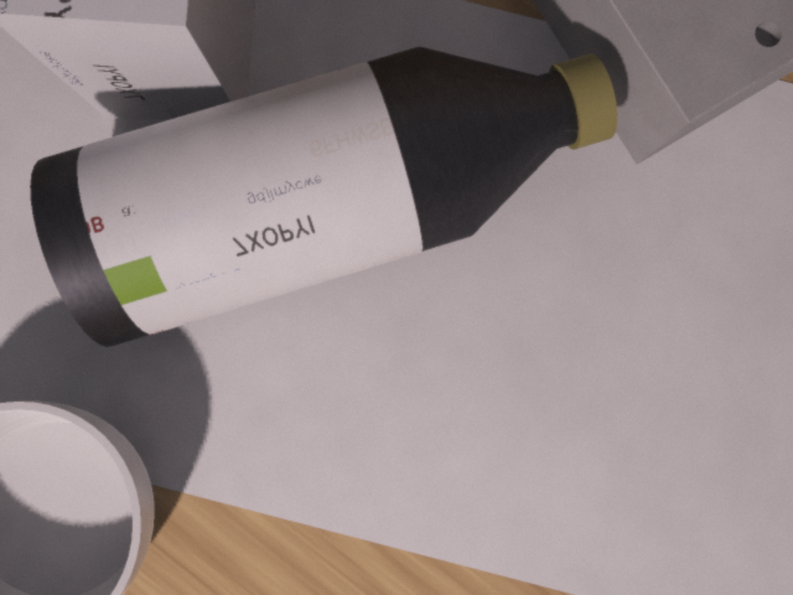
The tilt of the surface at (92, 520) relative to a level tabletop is 0°.
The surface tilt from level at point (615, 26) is 90°.
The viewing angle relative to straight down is 5°.
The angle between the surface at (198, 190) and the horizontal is 2°.
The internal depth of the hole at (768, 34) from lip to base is 0.006 meters.
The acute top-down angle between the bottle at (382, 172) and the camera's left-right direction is 17°.
